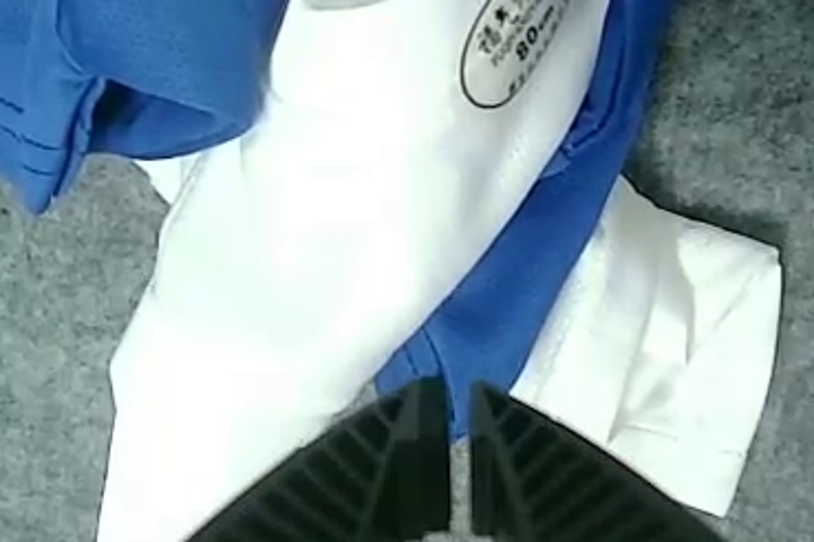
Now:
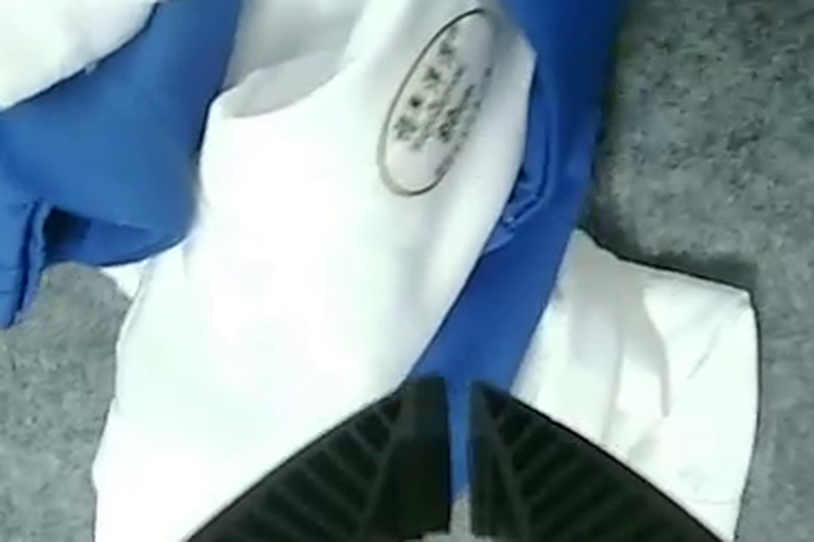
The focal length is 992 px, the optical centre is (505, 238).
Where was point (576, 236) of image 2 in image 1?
[619, 179]
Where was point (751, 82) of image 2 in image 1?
[801, 44]
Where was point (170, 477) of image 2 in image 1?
[203, 369]
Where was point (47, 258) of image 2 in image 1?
[90, 144]
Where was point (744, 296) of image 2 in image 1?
[773, 253]
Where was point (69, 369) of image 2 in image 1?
[86, 264]
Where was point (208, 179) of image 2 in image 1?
[277, 73]
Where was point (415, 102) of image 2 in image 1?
[501, 14]
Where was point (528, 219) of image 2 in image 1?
[586, 148]
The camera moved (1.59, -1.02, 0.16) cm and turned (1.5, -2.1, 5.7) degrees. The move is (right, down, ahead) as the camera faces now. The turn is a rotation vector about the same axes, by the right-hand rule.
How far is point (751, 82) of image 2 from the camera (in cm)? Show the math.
Match in image 1: (801, 44)
Lens distortion: small
Without the rotation = (801, 44) rotated by (-1.5, 2.1, -5.7) degrees = (820, 38)
Parallax in x = 820 - 751 = 69 px
Pixels from centre = 820 - 505 = 315 px
Depth = (focal length * move right - pixels from centre * move ahead) / parallax = (992 * 1.59 - 315 * 0.16) / 69 = (1577.28 - 50.4) / 69 = 1526.88 / 69 = 22.1 cm
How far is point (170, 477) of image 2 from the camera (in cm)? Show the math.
Match in image 1: (203, 369)
Lens distortion: small
Without the rotation = (203, 369) rotated by (-1.5, 2.1, -5.7) degrees = (257, 421)
Parallax in x = 257 - 170 = 87 px
Pixels from centre = 257 - 505 = -248 px
Depth = (focal length * move right - pixels from centre * move ahead) / parallax = (992 * 1.59 - (-248) * 0.16) / 87 = (1577.28 - (-39.68)) / 87 = 1616.96 / 87 = 18.6 cm
